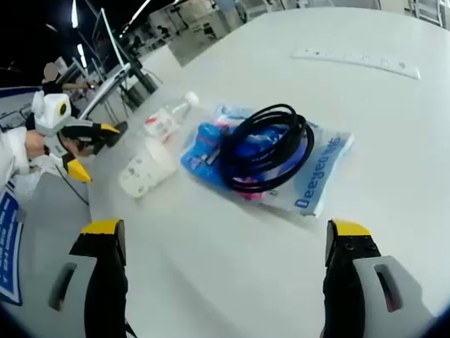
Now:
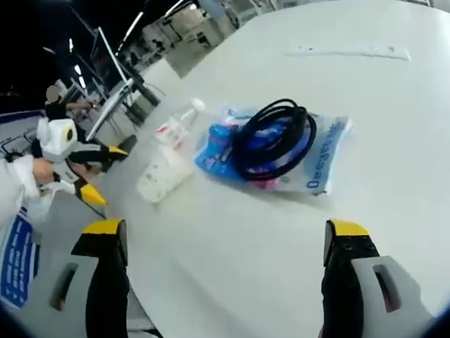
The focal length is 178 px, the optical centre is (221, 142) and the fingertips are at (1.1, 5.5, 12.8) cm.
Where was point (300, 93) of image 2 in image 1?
[301, 98]
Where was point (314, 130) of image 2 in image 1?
[311, 142]
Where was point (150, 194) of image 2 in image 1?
[131, 188]
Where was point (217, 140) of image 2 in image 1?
[206, 140]
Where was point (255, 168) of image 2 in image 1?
[243, 177]
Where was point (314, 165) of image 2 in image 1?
[306, 183]
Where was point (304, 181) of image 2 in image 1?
[293, 198]
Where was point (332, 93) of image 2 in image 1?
[335, 102]
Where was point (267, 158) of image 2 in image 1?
[257, 168]
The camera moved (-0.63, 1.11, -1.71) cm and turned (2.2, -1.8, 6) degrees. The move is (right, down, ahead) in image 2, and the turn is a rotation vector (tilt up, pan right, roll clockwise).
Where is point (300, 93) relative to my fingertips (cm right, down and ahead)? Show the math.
Same point in image 1: (301, 98)
Lens distortion: too large to triangulate
Depth by eye ~ 27.3 cm
Right of the camera ~ 13.3 cm
Down from the camera ~ -8.3 cm
Offset = (right, down, depth) - fingertips = (13.3, -8.3, 27.3) - (1.1, 5.5, 12.8) = (12.2, -13.8, 14.5) cm
Is that point where the fingertips would close? no
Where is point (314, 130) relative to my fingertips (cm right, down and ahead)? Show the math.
Same point in image 1: (311, 142)
Lens distortion: too large to triangulate
Depth by eye ~ 17.2 cm
Right of the camera ~ 9.8 cm
Down from the camera ~ -1.3 cm
Offset = (right, down, depth) - fingertips = (9.8, -1.3, 17.2) - (1.1, 5.5, 12.8) = (8.7, -6.8, 4.4) cm
Is that point where the fingertips would close? no
